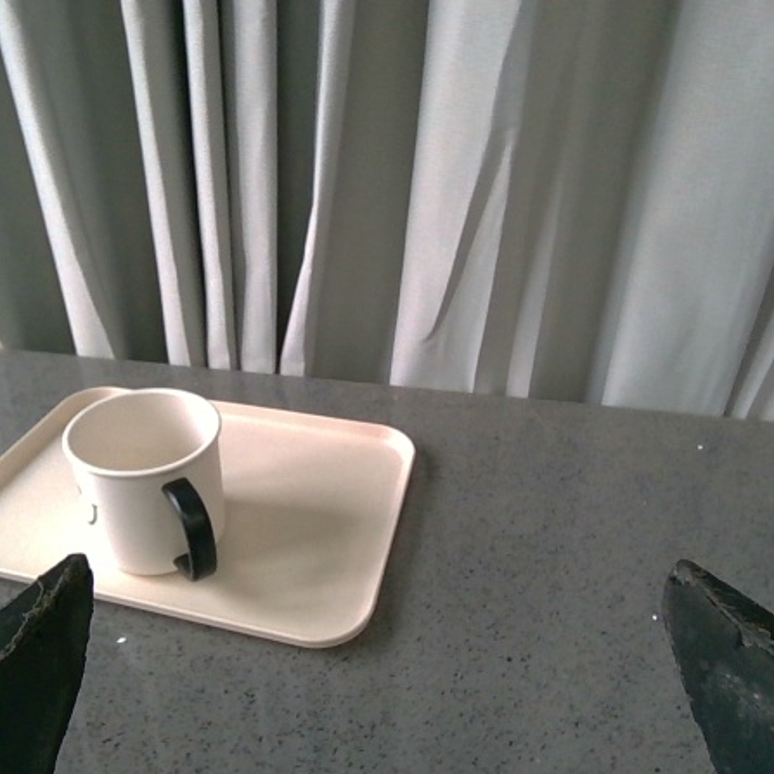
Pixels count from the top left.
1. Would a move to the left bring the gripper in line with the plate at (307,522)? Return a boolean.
true
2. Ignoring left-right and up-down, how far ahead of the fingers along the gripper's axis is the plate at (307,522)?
30.3 cm
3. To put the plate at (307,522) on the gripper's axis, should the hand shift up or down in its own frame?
down
